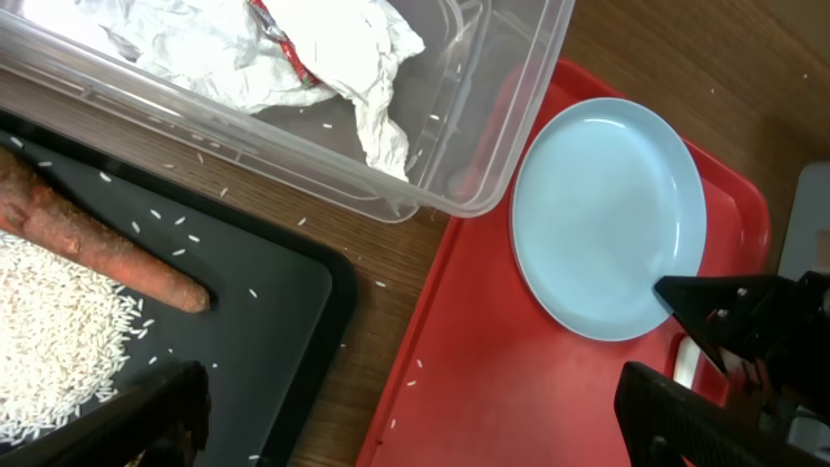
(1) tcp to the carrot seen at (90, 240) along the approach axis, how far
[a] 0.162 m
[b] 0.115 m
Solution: [b] 0.115 m
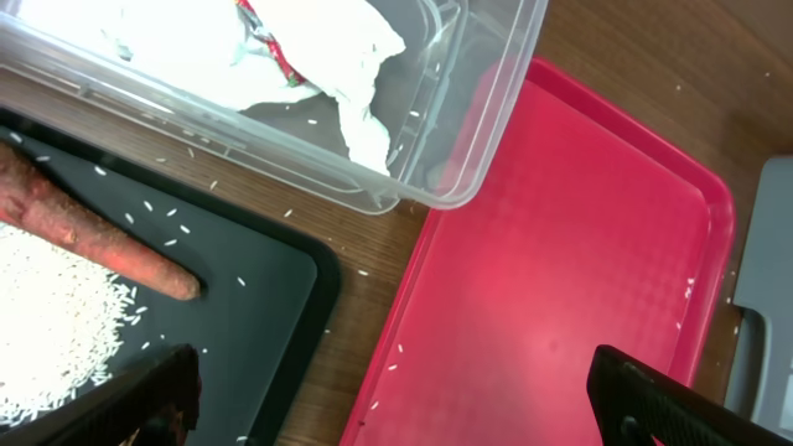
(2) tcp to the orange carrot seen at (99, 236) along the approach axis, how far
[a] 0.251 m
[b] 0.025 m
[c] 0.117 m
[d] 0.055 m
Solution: [c] 0.117 m
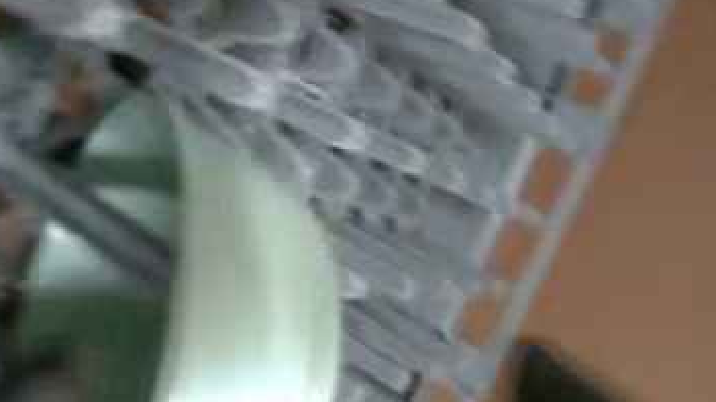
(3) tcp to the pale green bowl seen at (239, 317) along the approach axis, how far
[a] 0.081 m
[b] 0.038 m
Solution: [b] 0.038 m
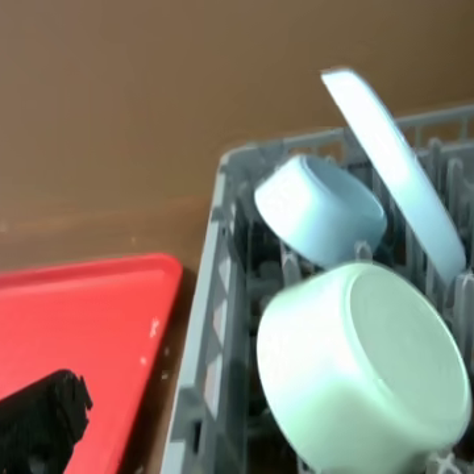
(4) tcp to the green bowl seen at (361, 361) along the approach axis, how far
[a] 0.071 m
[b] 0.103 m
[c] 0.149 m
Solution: [a] 0.071 m
